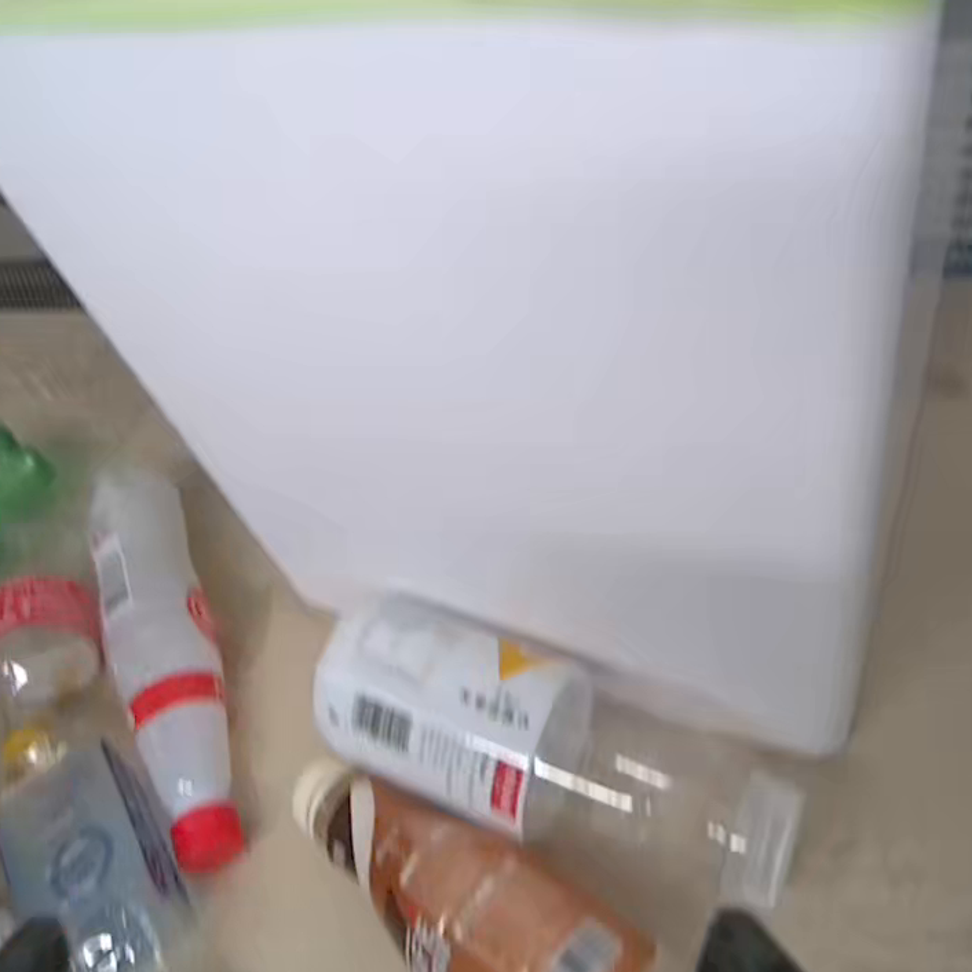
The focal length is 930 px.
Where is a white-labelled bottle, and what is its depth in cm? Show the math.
Position in the image: (164, 657)
Edges: (124, 466), (205, 871)
Apparent size = sqrt((205 - 124)**2 + (871 - 466)**2) = 413 px
Actual size ~ 20.6 cm
Distance = focal length * actual size / apparent size = 930 * 20.6 / 413 = 46.4 cm
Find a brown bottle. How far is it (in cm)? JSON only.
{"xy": [522, 949], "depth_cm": 30.0}
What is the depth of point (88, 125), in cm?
26.4
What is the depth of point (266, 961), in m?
0.386
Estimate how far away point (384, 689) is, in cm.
36.5
